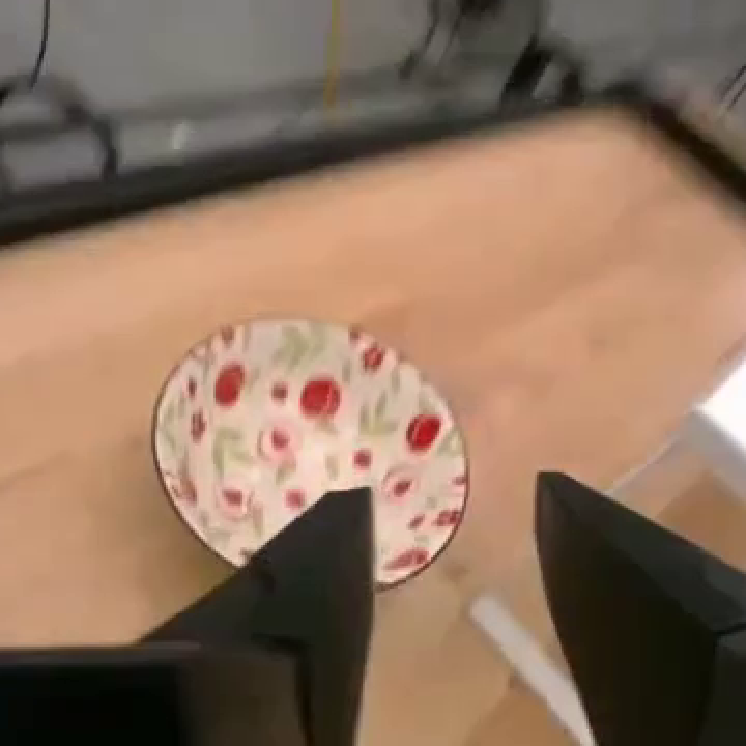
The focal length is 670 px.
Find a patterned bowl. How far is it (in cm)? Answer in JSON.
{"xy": [301, 415], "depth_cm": 30.2}
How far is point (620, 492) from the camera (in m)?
0.372
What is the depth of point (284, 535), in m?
0.084
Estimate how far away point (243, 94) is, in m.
2.076
